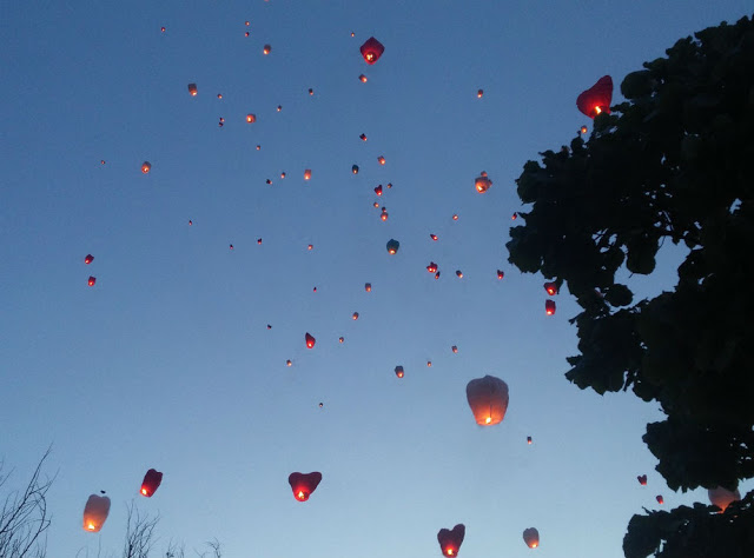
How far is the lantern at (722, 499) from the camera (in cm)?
571.1
